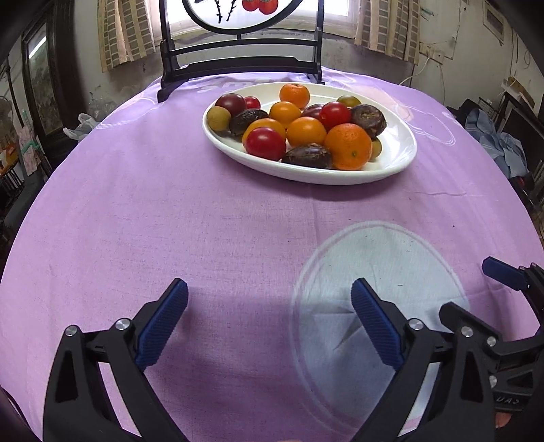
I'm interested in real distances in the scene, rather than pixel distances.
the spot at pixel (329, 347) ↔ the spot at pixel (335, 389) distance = 0.03 m
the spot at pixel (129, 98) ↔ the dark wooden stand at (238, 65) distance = 1.02 m
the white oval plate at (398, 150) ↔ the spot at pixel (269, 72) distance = 0.39 m
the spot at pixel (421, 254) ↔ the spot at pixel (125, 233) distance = 0.25 m
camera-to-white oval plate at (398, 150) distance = 0.20 m
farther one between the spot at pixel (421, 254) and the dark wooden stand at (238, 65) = The dark wooden stand at (238, 65)
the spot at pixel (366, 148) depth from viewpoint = 0.16 m
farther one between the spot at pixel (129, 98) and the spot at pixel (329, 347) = The spot at pixel (129, 98)
